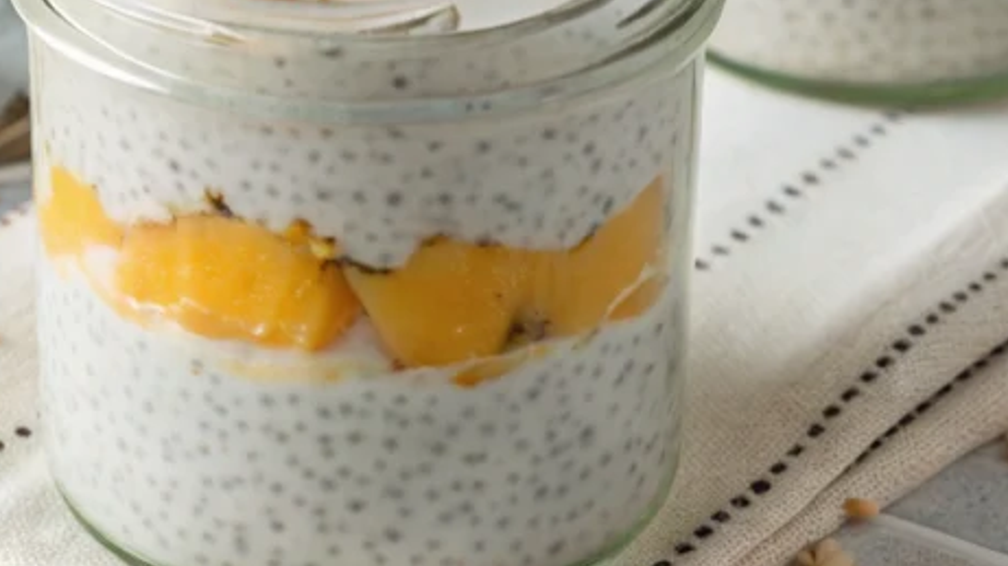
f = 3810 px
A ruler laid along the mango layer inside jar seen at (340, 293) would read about 2.9 inches.
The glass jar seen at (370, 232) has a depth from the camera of 17.5 inches.
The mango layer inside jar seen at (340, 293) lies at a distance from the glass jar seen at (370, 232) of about 0.4 inches.
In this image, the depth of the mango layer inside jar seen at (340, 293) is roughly 17.7 inches.
